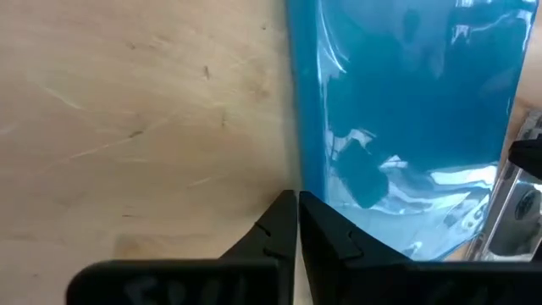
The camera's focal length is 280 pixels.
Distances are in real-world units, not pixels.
Q1. What's the spatial distance between pixel (x=112, y=135) and pixel (x=69, y=151)?
A1. approximately 1.1 cm

Q2. Where along the depth axis is pixel (x=259, y=41), counting from the camera?
A2. approximately 8.4 cm

Q3. Of pixel (x=69, y=151) and pixel (x=454, y=191), which one is farther from the camera?
A3. pixel (x=454, y=191)

Q4. Distance of pixel (x=53, y=274) from camera < 5 cm? Reply YES or NO.
A4. NO

Q5. Could you tell me how far apart pixel (x=53, y=274) and pixel (x=454, y=191) really are?
A5. approximately 18.1 cm

Q6. Farther one, pixel (x=237, y=202) or pixel (x=112, y=135)?
A6. pixel (x=237, y=202)

